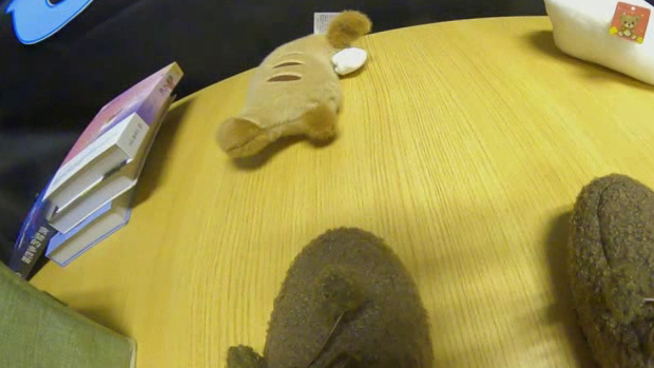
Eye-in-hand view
Do you think the pale wooden bench seen at column 459, row 159 or the tan plush toy seen at column 286, row 96 is closer to the camera?
[1] the tan plush toy [2] the pale wooden bench
2
What's the camera depth reading for the white pouch seen at column 617, row 32?
[1] 16.5 inches [2] 60.1 inches [3] 31.5 inches [4] 8.6 inches
4
Let me know the depth of point column 319, row 46.
[1] 15.5 inches [2] 30.4 inches [3] 8.0 inches [4] 4.1 inches
1
What's the range from the camera to point column 476, row 258?
[1] 15.2 inches [2] 7.7 inches
2
